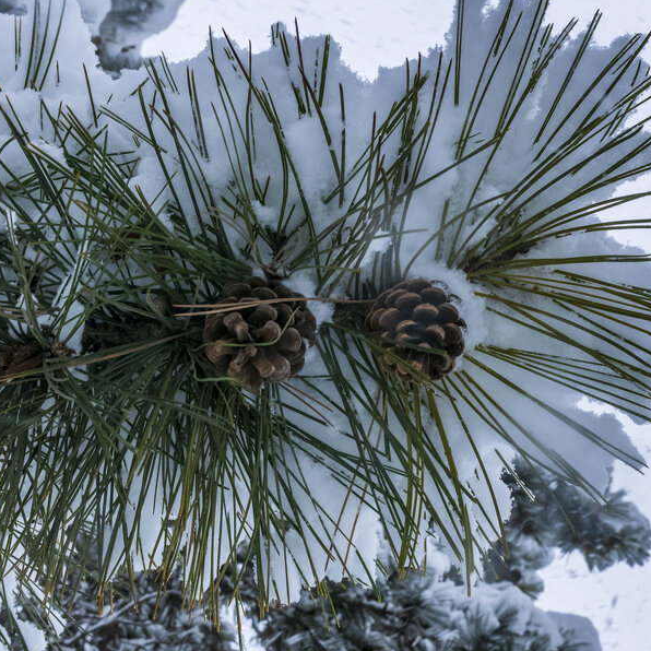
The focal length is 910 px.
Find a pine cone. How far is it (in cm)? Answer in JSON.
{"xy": [259, 333], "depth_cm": 40.6}
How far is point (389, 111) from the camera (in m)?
0.442
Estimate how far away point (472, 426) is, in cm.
47.1
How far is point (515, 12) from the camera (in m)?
0.457
